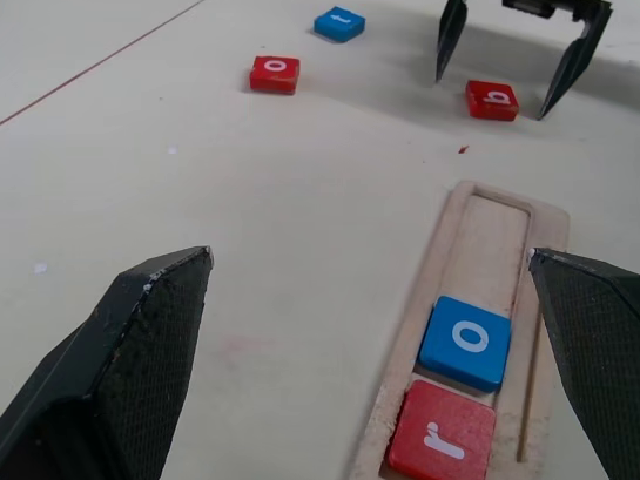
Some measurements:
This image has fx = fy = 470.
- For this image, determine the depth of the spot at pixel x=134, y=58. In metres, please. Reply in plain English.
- The spot at pixel x=134, y=58 sits about 0.319 m away.
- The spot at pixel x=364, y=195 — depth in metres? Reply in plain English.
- 0.246 m, roughly.
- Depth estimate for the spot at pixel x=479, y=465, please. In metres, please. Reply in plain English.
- Estimated at 0.151 m.
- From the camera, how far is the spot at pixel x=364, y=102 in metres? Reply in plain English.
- I'd estimate 0.303 m.
